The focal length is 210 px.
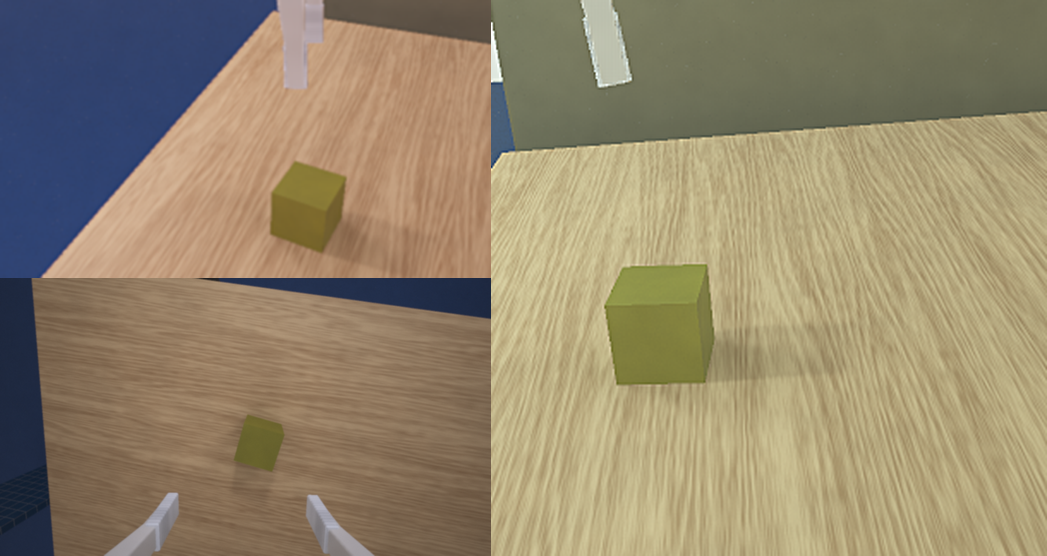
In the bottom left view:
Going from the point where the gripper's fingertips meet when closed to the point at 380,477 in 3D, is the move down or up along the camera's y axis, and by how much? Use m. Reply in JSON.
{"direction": "down", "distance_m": 0.029}

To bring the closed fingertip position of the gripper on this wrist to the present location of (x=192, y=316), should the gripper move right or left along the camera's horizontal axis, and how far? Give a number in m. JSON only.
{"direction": "left", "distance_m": 0.063}

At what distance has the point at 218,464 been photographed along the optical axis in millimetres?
291

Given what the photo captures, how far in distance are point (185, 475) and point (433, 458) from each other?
329mm

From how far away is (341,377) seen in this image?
250mm

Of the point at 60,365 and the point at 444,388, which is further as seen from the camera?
the point at 60,365

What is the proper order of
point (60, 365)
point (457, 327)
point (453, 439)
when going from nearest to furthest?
point (457, 327) < point (453, 439) < point (60, 365)

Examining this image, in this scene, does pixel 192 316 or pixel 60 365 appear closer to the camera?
pixel 192 316

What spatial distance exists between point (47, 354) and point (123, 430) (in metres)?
0.141

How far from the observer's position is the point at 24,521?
4.721 ft

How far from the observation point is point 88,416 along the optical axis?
294mm

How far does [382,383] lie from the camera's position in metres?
0.247

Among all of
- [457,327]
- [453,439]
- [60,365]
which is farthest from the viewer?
[60,365]

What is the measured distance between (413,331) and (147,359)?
0.320 metres

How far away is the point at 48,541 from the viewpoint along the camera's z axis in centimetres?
146.0

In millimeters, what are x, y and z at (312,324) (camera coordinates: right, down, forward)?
(78, -107, 240)

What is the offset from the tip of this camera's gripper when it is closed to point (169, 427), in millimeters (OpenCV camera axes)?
(-103, -36, 165)

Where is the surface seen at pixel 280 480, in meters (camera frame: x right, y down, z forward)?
(0.048, 0.088, 0.288)

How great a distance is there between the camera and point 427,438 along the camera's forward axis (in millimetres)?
256

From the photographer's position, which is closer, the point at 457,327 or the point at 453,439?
the point at 457,327

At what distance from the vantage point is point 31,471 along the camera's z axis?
1.220m

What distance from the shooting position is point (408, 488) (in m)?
0.273

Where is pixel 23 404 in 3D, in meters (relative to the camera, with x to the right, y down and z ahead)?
(-1.332, -0.074, 1.233)

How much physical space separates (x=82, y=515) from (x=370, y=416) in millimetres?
457

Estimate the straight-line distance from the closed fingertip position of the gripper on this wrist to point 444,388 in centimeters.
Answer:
27.7

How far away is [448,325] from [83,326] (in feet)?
1.423

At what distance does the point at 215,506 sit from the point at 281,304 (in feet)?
0.936
